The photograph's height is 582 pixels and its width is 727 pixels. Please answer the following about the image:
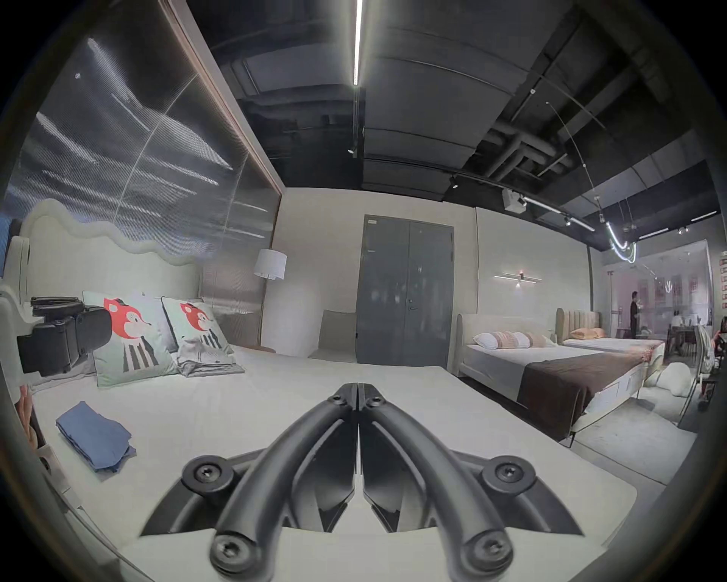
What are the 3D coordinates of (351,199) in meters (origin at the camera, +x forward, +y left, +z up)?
(3.182, 0.188, 1.449)

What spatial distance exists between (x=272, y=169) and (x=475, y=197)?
131.69 inches

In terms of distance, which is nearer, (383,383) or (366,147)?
(383,383)

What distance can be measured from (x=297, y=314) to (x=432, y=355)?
6.757 ft

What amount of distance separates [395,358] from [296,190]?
3.047 metres

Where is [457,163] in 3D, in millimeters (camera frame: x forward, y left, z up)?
(2241, -1181, 1623)

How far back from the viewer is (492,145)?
2.608 metres

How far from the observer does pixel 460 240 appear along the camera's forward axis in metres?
3.172

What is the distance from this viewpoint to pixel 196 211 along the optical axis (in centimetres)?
135.7

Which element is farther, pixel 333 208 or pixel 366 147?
pixel 333 208

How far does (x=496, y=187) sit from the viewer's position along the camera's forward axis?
331.7 cm

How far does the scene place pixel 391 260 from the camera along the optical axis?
10.214 feet

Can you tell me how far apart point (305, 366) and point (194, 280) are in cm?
115.2

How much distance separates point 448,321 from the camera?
305.3 cm

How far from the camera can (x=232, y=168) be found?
5.667 feet

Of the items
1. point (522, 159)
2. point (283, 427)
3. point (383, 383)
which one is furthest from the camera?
point (522, 159)

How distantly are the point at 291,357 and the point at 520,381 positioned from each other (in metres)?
1.938

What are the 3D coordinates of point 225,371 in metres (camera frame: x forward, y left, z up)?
(0.838, 0.649, -0.373)

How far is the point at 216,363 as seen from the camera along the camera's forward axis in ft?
2.889

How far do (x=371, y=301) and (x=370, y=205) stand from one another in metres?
1.479

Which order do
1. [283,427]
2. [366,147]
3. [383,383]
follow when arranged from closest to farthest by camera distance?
[283,427]
[383,383]
[366,147]

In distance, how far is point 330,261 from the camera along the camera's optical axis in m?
3.080
